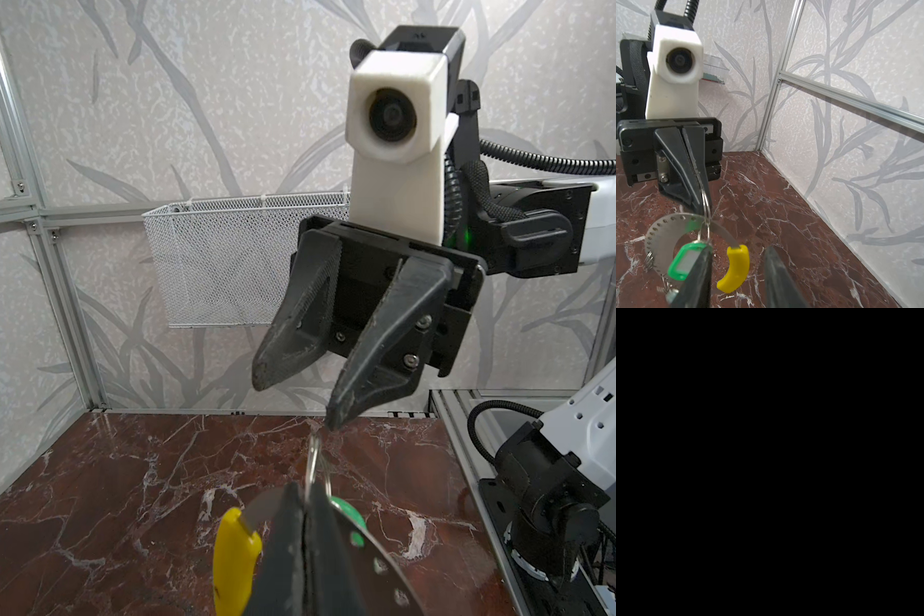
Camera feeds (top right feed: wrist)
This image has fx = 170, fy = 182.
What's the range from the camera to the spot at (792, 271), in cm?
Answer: 47.2 centimeters
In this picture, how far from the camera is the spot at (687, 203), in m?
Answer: 0.126 meters
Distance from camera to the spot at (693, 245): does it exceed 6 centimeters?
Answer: yep
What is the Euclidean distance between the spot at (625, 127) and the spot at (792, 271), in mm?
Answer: 496 millimeters
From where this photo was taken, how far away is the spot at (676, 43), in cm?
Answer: 11.4 centimeters
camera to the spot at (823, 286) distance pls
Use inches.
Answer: 18.5 inches
